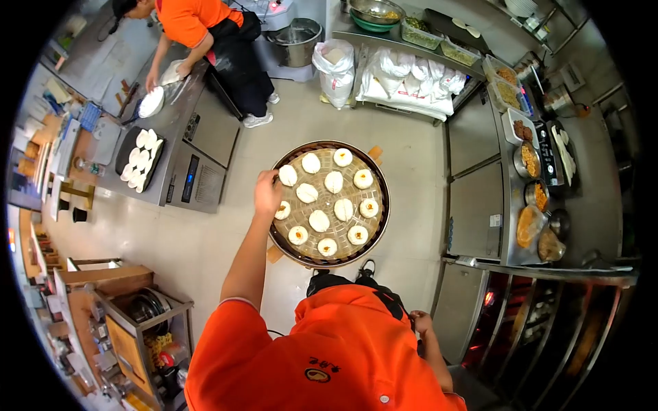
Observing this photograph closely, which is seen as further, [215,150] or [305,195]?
[215,150]

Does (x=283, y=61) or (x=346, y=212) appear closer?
(x=346, y=212)

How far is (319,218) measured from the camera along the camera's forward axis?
2.235 feet

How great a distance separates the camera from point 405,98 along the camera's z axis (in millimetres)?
1305

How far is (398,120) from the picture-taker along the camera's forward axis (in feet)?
5.363

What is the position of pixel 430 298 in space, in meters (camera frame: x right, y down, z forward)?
(0.831, 0.796, 1.422)

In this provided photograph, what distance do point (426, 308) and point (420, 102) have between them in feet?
5.181

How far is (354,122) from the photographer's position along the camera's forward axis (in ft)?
5.362

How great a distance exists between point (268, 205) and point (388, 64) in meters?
1.150

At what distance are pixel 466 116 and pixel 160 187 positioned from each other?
196.6 cm

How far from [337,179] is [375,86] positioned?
3.334 ft

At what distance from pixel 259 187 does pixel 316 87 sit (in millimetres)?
1474

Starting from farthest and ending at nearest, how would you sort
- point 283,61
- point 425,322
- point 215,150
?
point 283,61, point 215,150, point 425,322

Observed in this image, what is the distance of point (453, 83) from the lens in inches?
40.71

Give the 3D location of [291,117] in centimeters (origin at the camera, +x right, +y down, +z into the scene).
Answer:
(-30.4, -68.1, 165.5)

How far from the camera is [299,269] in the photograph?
1.424 metres

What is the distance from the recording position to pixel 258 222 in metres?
0.511

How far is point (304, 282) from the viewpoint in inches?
56.74

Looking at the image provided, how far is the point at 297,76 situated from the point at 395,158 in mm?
1112

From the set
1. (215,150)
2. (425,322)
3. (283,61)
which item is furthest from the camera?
(283,61)

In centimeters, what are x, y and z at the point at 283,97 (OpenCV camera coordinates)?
(-39.3, -90.8, 169.1)

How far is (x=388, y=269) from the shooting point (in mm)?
1421

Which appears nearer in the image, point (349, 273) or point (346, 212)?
point (346, 212)
